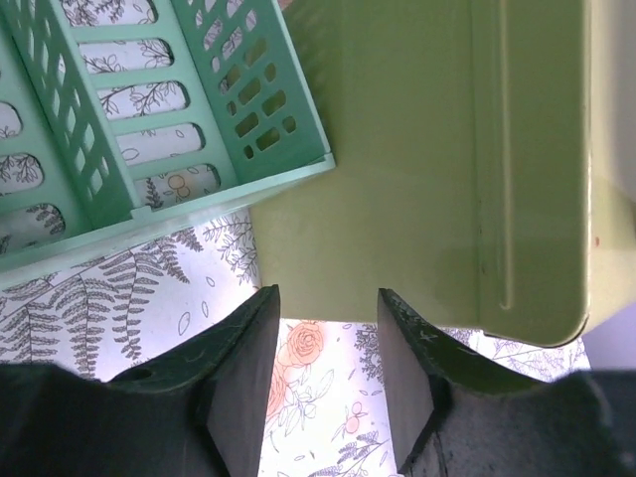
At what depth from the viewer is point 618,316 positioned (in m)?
0.469

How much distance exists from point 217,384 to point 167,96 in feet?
0.682

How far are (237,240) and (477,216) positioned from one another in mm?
153

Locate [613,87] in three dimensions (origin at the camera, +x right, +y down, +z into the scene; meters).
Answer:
(0.082, -0.042, 0.115)

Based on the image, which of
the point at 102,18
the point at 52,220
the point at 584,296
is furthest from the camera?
the point at 102,18

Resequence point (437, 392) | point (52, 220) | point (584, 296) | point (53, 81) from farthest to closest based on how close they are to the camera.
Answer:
point (52, 220) → point (53, 81) → point (584, 296) → point (437, 392)

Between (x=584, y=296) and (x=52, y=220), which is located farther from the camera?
(x=52, y=220)

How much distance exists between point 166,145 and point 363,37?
0.124 metres

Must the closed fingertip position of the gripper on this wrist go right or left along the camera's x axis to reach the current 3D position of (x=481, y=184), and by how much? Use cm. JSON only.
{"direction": "right", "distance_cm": 4.7}

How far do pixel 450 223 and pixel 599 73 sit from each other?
0.058 m

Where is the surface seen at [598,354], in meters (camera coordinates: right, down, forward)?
(0.340, 0.140, 0.498)

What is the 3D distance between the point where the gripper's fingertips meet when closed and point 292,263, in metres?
0.079

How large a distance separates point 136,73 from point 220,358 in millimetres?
199

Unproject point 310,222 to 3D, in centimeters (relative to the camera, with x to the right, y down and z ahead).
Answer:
(-0.3, -0.8, 20.8)

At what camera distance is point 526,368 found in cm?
40.4

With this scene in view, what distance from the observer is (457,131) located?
135 millimetres

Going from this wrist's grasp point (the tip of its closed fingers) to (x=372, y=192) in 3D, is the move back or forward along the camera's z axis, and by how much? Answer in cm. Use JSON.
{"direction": "forward", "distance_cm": 2.1}

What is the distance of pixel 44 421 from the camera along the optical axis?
0.033 metres

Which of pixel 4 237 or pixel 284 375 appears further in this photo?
pixel 284 375

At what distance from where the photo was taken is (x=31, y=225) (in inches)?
7.70

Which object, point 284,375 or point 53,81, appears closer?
point 53,81

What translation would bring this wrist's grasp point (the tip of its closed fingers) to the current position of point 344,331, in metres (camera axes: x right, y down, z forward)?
(0.015, 0.042, 0.137)

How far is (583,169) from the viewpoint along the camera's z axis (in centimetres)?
10.8

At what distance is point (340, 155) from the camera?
0.182 m

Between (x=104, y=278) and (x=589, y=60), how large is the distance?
0.695 feet

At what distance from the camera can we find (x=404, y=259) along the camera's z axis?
0.528 ft

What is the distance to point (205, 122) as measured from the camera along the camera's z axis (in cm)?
24.6
